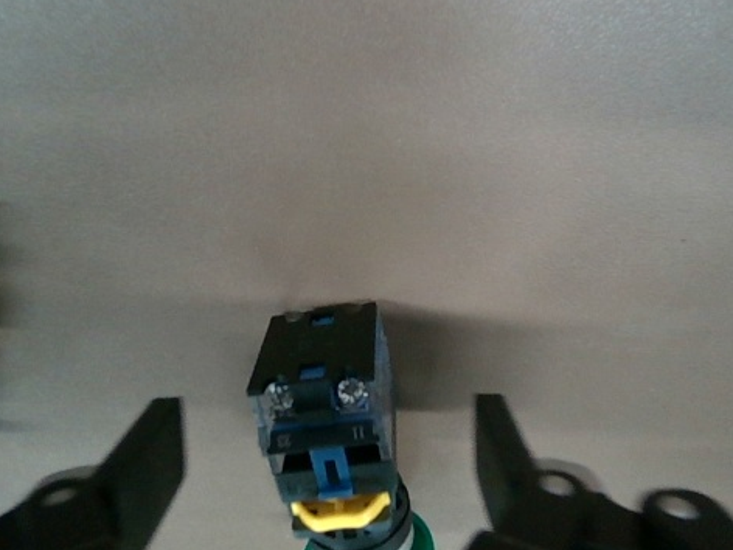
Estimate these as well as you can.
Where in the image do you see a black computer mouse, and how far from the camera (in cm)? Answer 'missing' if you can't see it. missing
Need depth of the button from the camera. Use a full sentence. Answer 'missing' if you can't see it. The distance from the camera to the button comes out to 13.7 cm.
